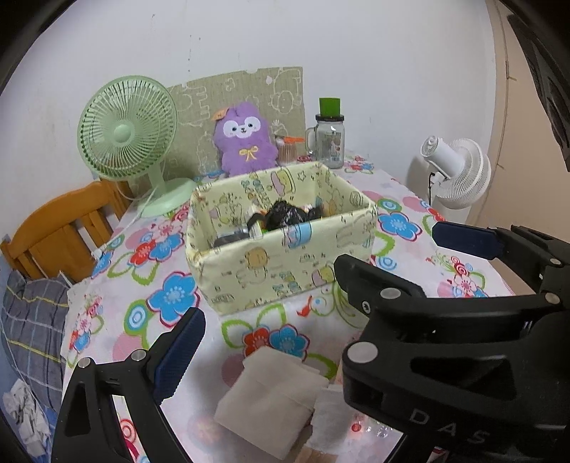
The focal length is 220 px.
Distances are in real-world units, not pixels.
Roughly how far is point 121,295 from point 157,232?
0.16 meters

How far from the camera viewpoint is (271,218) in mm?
259

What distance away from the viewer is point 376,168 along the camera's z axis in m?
0.53

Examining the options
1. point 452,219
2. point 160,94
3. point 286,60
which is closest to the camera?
point 160,94

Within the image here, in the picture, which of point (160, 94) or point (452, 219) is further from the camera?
point (452, 219)

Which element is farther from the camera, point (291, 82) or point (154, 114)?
point (291, 82)

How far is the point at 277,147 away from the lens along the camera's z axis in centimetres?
53.2

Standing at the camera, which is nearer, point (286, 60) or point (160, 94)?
point (160, 94)

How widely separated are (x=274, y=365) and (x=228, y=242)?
15.8 centimetres

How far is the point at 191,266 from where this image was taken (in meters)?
0.18

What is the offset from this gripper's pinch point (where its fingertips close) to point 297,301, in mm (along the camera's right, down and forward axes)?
(12, 25, 116)

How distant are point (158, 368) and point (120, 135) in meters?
0.40

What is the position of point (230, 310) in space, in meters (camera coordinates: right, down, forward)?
(-0.062, 0.067, 0.229)

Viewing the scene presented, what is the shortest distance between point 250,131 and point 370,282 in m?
0.49

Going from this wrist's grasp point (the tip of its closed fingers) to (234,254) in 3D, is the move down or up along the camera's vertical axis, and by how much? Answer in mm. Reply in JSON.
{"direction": "up", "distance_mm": 30}

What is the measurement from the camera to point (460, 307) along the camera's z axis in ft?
0.15

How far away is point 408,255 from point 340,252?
0.14 meters

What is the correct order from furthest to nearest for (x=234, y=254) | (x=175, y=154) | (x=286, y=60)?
(x=175, y=154)
(x=286, y=60)
(x=234, y=254)

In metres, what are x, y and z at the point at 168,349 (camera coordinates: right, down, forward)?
(-0.049, 0.042, 0.074)

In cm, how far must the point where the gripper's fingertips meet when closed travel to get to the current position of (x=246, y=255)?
7.2

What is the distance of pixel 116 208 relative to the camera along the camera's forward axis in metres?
0.51

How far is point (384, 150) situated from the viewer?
675 mm

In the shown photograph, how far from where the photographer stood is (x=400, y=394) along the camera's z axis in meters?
0.04

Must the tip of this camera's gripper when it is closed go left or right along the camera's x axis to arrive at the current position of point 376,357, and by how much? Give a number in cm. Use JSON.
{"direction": "right", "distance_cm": 2.0}

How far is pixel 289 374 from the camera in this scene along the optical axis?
0.17m

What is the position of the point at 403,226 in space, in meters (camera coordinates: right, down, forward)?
(0.200, -0.038, 0.338)

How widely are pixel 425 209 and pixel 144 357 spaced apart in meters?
0.48
